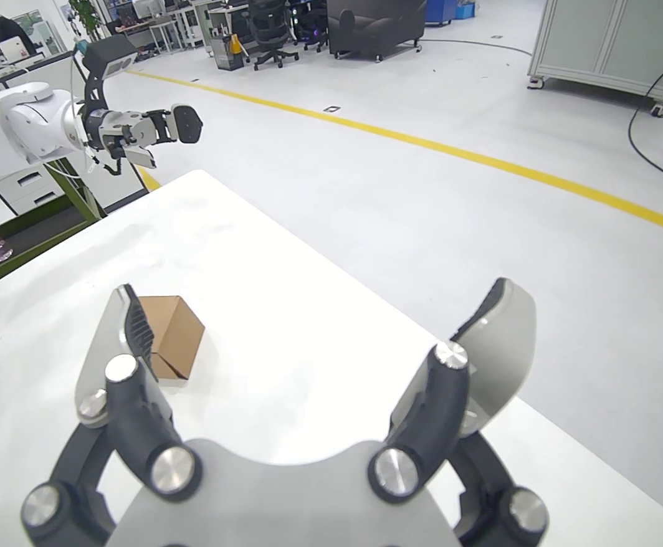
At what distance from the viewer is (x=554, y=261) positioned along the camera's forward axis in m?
1.223

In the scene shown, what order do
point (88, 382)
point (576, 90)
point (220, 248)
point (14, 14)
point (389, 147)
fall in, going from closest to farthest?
point (88, 382), point (220, 248), point (389, 147), point (576, 90), point (14, 14)

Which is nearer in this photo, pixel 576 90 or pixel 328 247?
pixel 328 247

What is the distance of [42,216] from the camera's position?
951 mm

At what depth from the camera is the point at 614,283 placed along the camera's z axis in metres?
1.130

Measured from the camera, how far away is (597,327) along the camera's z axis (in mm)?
1022

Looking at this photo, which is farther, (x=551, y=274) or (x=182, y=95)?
(x=182, y=95)

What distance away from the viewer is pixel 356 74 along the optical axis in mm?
2927

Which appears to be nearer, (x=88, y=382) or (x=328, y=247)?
(x=88, y=382)

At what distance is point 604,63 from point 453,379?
3.040 m

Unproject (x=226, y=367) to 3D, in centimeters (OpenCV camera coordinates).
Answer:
(-13.9, 12.3, 38.1)

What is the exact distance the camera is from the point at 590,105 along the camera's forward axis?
6.848ft

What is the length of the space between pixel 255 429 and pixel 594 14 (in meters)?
3.031

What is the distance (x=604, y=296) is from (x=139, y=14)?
490.1cm

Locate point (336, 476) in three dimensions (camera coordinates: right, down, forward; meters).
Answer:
(0.001, 0.042, 0.062)

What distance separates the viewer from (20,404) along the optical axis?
0.362 m

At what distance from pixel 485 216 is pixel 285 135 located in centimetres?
155.5

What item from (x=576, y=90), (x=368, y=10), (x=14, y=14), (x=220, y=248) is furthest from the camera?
(x=14, y=14)

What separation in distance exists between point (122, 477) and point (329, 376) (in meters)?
0.264

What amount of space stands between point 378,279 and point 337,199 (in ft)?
1.935

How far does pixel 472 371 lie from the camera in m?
0.088

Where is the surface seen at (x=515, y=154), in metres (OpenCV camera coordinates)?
(1.069, -0.699, 1.750)

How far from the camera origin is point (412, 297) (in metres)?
1.175
